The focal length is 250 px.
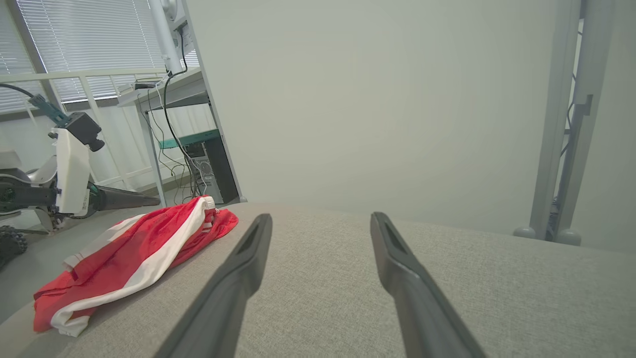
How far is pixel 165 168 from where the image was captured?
2027mm

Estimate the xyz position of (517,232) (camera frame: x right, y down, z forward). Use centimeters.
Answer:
(40.8, 11.3, 48.5)

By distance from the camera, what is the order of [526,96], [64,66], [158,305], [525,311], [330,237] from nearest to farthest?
[525,311] < [158,305] < [330,237] < [526,96] < [64,66]

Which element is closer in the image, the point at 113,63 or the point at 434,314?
the point at 434,314

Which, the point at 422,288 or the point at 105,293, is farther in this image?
the point at 105,293

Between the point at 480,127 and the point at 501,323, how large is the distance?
40.1 cm

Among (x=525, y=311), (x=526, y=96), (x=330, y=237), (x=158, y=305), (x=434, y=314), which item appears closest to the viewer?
(x=434, y=314)

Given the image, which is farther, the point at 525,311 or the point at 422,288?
the point at 525,311

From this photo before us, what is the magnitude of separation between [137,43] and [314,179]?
1.970 metres

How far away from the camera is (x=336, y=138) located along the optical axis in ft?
2.198

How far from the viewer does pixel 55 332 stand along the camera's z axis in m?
0.265

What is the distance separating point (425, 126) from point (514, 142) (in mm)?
163

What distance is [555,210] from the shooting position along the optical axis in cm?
44.4

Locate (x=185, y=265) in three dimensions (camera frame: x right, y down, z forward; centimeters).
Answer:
(-18.4, 12.4, 34.3)

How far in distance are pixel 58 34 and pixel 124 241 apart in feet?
6.816

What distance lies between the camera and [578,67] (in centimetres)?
37.3

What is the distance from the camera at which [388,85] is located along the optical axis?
21.50 inches

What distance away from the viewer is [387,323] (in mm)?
197

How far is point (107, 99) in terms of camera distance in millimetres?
1739

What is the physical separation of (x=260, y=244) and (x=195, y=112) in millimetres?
2307

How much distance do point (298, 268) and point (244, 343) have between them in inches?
3.93

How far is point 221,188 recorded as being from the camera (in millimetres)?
1476

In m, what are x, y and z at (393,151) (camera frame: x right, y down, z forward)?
(0.185, -0.062, 0.590)
